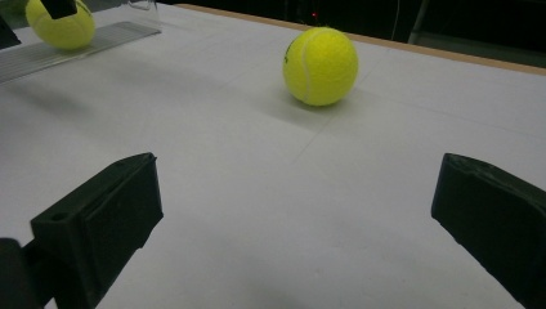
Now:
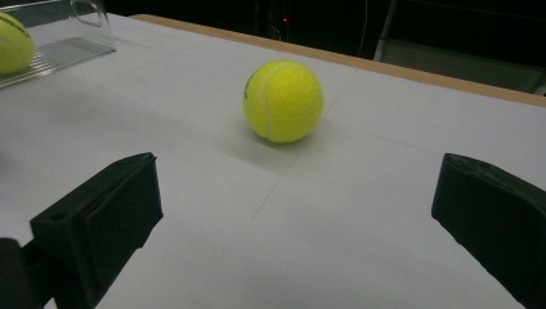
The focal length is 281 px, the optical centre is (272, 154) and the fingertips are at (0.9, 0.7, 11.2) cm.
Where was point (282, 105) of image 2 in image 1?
[320, 66]
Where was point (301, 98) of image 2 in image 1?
[339, 60]
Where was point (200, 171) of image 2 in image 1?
[242, 127]
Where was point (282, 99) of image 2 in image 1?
[321, 61]
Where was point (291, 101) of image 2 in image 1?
[329, 62]
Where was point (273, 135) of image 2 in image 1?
[310, 97]
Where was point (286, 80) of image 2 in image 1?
[325, 43]
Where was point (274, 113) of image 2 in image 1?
[313, 74]
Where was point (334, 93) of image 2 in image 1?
[366, 68]
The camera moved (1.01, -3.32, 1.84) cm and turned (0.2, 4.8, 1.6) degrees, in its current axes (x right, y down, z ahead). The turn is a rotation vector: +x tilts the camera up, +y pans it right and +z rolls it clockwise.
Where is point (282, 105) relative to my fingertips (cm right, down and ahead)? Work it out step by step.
In image 1: (320, 66)
Lens distortion: small
Corrected for the turn = (320, 66) rotated by (-0.2, -4.8, -1.6) degrees = (294, 67)
Shift in y = 67 - 105 = -38 px
Pixels from centre = 67 - 154 = -87 px
Depth = (focal length * move down - pixels from centre * move ahead) / shift = (281 * (-3.32) - (-87) * 1.84) / (-38) = (-932.92 - (-160.08)) / (-38) = -772.84 / (-38) = 20.3 cm
Right of the camera = (x - centre x) * depth / focal length = (282 - 272) * 20.3 / 281 = 0.7 cm
Down from the camera = (y - centre y) * depth / focal length = (105 - 154) * 20.3 / 281 = -3.5 cm
From the fingertips = (right, down, depth) - fingertips = (0.7, -3.5, 20.3) - (0.9, 0.7, 11.2) = (-0.2, -4.2, 9.1) cm
Between the fingers? no
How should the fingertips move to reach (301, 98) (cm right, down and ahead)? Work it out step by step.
In image 1: (339, 60)
Lens distortion: small
Corrected for the turn = (339, 60) rotated by (-0.2, -4.8, -1.6) degrees = (312, 61)
Shift in y = 61 - 98 = -37 px
Pixels from centre = 61 - 154 = -93 px
Depth = (focal length * move down - pixels from centre * move ahead) / shift = (281 * (-3.32) - (-93) * 1.84) / (-37) = (-932.92 - (-171.12)) / (-37) = -761.8 / (-37) = 20.6 cm
Right of the camera = (x - centre x) * depth / focal length = (301 - 272) * 20.6 / 281 = 2.1 cm
Down from the camera = (y - centre y) * depth / focal length = (98 - 154) * 20.6 / 281 = -4.1 cm
From the fingertips = (right, down, depth) - fingertips = (2.1, -4.1, 20.6) - (0.9, 0.7, 11.2) = (1.2, -4.8, 9.4) cm
Between the fingers? no
